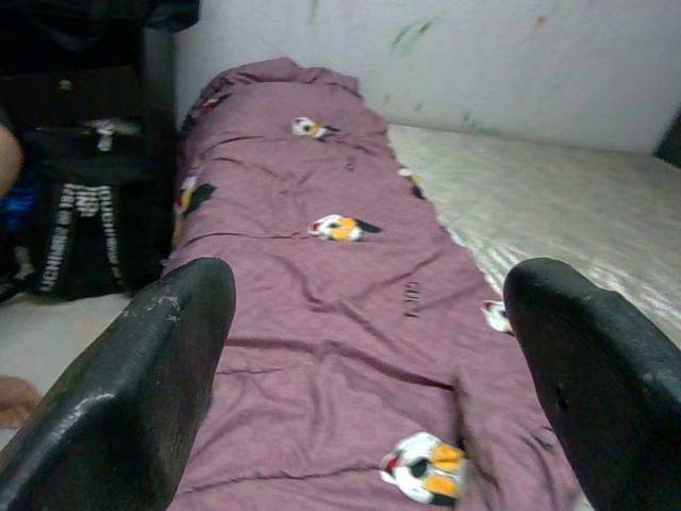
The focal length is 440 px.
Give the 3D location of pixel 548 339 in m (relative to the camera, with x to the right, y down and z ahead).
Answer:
(0.039, 0.016, 0.082)

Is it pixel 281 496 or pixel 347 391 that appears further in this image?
pixel 347 391

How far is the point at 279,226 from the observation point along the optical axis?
0.78m

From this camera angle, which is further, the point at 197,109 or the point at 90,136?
the point at 197,109

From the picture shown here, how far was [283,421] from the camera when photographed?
0.45 metres

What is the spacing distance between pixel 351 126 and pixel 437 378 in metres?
0.87

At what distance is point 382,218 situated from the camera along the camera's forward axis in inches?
33.92

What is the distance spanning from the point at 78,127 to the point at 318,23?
29.27 inches

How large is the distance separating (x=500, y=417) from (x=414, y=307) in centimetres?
22.6

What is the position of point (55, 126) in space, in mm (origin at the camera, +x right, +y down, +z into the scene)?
(-655, -292, 976)

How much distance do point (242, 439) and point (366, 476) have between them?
128 millimetres

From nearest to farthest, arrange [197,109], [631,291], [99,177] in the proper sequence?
1. [631,291]
2. [99,177]
3. [197,109]

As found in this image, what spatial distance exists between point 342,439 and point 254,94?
1012mm

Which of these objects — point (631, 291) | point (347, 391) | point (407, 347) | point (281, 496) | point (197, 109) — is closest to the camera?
point (281, 496)

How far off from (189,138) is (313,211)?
52.3 centimetres

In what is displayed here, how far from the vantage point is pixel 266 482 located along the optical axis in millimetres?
396

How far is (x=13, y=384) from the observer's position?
81.4 centimetres

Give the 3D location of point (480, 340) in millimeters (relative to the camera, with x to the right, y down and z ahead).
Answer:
(195, 122, 613)

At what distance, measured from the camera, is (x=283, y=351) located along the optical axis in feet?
1.73

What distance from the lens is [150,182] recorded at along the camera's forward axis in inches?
42.01

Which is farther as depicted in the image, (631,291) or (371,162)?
(371,162)

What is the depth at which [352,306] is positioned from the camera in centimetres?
61.6

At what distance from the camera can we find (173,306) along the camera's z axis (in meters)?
0.07
